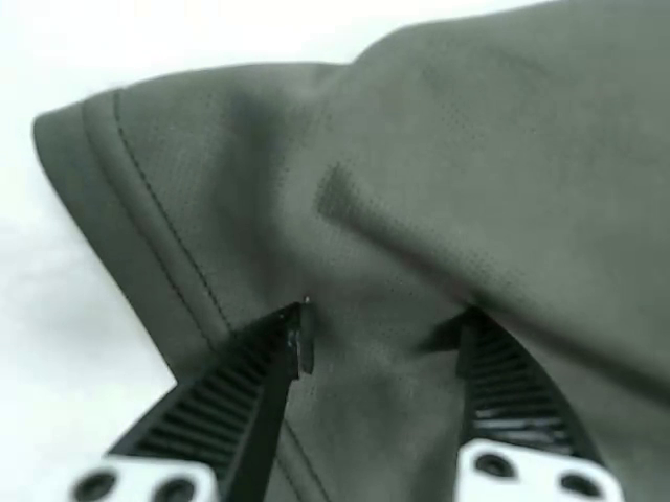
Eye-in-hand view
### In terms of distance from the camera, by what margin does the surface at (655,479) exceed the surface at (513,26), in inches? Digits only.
1.0

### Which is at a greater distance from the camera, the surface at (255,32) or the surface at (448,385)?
surface at (448,385)

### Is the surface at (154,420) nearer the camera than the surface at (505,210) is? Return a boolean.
true

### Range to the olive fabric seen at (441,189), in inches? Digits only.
4.5

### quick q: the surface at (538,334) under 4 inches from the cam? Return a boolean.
false

